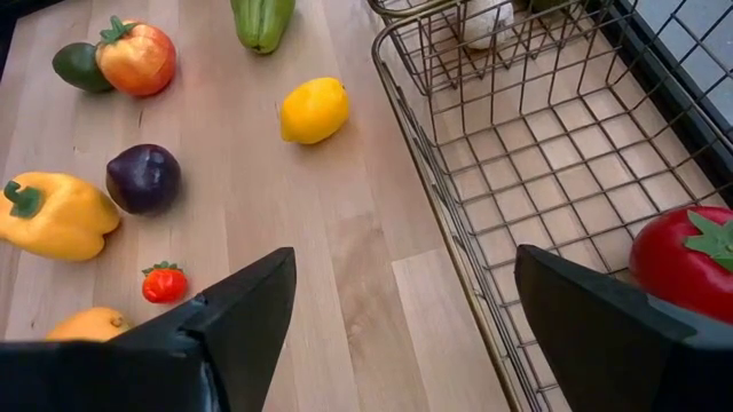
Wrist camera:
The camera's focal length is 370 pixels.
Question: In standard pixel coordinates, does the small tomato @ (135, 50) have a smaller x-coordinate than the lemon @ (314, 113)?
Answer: yes

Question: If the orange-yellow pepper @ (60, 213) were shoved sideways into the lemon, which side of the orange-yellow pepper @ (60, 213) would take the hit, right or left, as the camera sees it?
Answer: right

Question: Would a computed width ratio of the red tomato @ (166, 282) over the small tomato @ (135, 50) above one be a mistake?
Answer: yes

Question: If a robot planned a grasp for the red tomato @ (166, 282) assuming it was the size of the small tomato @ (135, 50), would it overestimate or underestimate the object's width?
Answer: overestimate

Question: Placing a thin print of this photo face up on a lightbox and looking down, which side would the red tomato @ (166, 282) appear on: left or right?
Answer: left

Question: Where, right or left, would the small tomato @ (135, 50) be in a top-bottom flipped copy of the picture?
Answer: left

